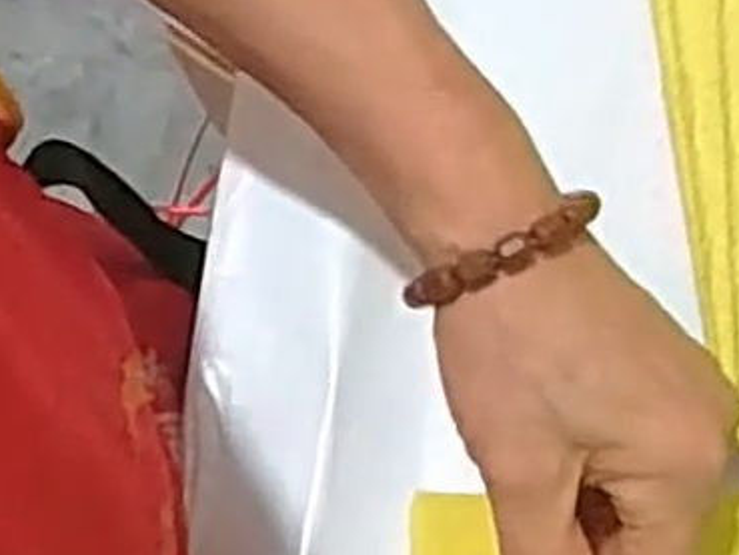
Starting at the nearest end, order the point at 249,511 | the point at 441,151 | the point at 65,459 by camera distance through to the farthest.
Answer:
1. the point at 65,459
2. the point at 441,151
3. the point at 249,511

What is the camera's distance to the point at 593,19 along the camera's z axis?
18.78 inches

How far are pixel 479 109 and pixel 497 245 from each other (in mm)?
34

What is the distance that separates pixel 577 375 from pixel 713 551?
0.339ft

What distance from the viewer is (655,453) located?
31.9 cm

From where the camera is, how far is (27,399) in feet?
0.821

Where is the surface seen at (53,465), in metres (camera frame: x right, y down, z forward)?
(-0.058, 0.035, 0.257)

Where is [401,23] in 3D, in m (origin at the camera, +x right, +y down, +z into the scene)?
(0.008, -0.060, 0.328)

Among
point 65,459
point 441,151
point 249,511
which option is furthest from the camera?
point 249,511

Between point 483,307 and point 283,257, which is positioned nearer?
point 483,307

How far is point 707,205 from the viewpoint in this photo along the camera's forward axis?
410 mm

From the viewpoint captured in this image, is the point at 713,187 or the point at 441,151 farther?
the point at 713,187

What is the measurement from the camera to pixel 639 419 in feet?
1.048

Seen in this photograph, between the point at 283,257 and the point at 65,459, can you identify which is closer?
the point at 65,459

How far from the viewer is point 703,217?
0.412 meters

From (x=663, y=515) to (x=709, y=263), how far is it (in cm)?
10.7

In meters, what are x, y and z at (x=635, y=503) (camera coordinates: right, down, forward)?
(0.062, 0.053, 0.325)

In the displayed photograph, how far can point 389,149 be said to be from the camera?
320mm

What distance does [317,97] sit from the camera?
32.1cm

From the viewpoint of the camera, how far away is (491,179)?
319mm

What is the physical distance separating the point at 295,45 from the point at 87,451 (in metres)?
0.104

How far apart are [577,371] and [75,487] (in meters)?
0.118

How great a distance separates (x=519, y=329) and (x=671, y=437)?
43 millimetres
